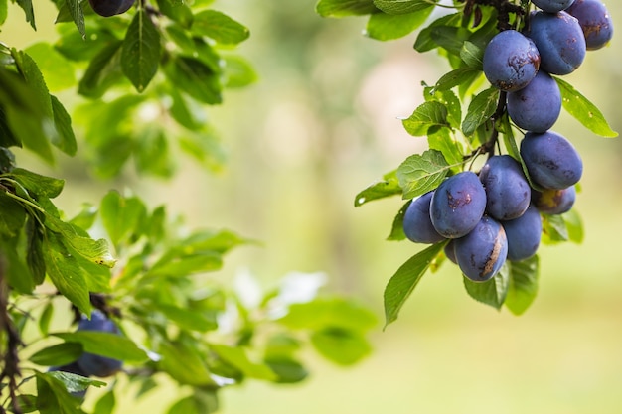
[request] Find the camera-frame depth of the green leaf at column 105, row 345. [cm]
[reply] Roughly 64.2 cm from the viewpoint.
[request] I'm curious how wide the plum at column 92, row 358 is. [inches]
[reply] It's about 1.3 in across.
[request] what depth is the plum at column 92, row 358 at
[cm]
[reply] Approximately 68.4 cm.
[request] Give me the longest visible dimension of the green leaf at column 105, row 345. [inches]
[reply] close to 2.4 in
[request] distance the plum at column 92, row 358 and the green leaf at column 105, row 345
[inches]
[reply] Close to 1.9 in.
